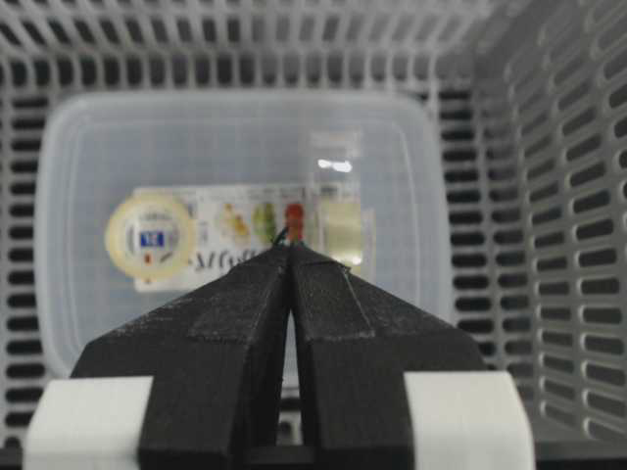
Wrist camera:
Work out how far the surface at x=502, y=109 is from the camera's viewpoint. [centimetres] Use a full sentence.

From the lens, the surface at x=502, y=109 is about 39.5 cm away.

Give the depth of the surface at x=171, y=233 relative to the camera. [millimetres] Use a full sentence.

Along the camera's viewing axis, the surface at x=171, y=233 is 315 mm out.

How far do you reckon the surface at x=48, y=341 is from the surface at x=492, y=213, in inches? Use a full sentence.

Measured in 3D, the distance from the surface at x=48, y=341 to the surface at x=492, y=213 is 11.0 in.

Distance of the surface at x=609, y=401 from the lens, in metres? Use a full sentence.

In this image, the depth of the surface at x=609, y=401 is roughly 0.315 m.

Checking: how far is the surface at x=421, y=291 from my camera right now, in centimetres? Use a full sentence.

The surface at x=421, y=291 appears at a camera distance of 32.1 cm.

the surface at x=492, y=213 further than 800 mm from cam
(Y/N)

N

